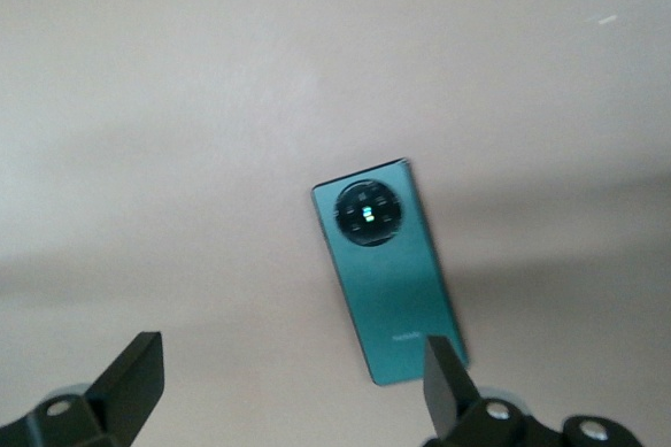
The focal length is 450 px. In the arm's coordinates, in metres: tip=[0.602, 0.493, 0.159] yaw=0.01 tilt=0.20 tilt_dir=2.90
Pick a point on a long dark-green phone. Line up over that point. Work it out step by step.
Long dark-green phone: pixel (371, 210)
Going straight down, the gripper lands at: (352, 253)
Error right in the picture ≈ 0.014 m
Error up in the picture ≈ 0.031 m
Picture right, in the arm's axes = (cos(yaw), sin(yaw)) = (cos(0.01), sin(0.01)) = (1.000, 0.010)
Picture up, in the arm's axes = (-sin(yaw), cos(yaw)) = (-0.010, 1.000)
Move = error right · picture right + error up · picture up = 0.014 · (1.000, 0.010) + 0.031 · (-0.010, 1.000) = (0.014, 0.031) m
Goal = tip + move = (0.602, 0.493) + (0.014, 0.031) = (0.616, 0.524) m
Distance to move = √(0.014² + 0.031²) = 0.034 m
Lined up before the move (within 0.02 m)? 0.034 ≥ 0.02, so no
